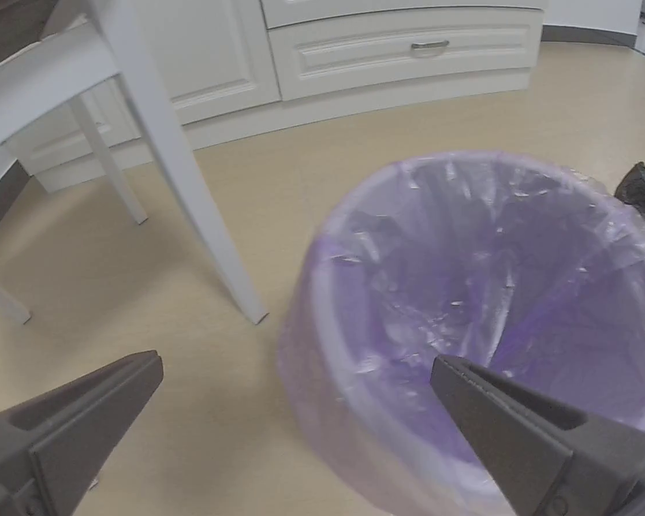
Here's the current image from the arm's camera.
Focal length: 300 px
> Camera-wise, the spot at 353,376 or the spot at 34,218, which is closer? Answer in a sentence.
Depth-wise, of the spot at 353,376 and the spot at 34,218, the nearer is the spot at 353,376.
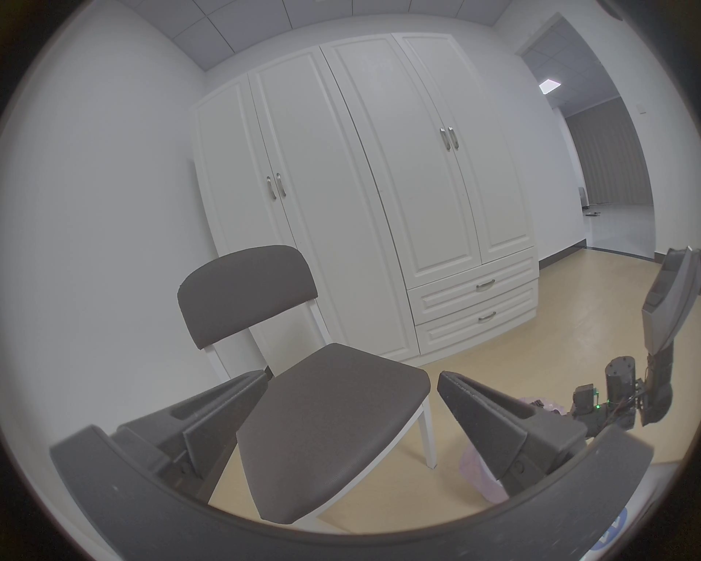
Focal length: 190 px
> Camera-wise, the spot at 391,312 or the spot at 199,275, which is closer? Answer in a sentence.
Depth-wise, of the spot at 391,312 and the spot at 199,275, the nearer is the spot at 199,275.
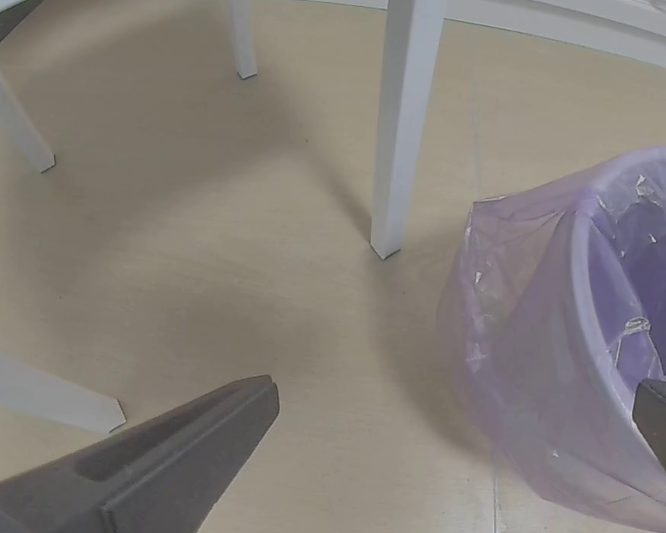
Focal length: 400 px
> Camera-wise, the spot at 184,374 or the spot at 502,495, which is closer? Answer in a sentence.
Depth-wise, of the spot at 184,374 and the spot at 502,495, the nearer is the spot at 502,495.
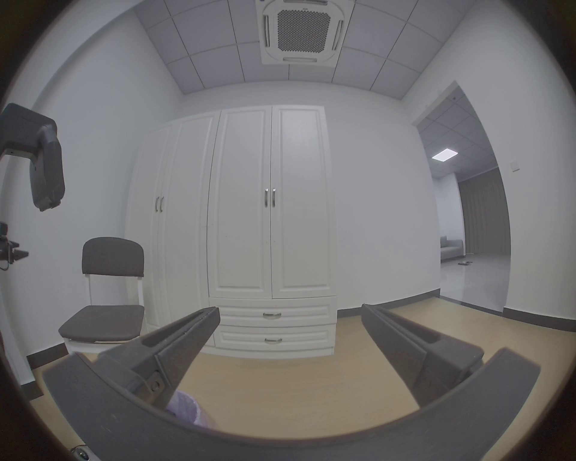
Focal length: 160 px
> Camera-wise, the spot at 410,292 or the spot at 326,154, which is closer? Answer in a sentence.
Depth-wise, of the spot at 410,292 and the spot at 326,154, the nearer is the spot at 326,154.
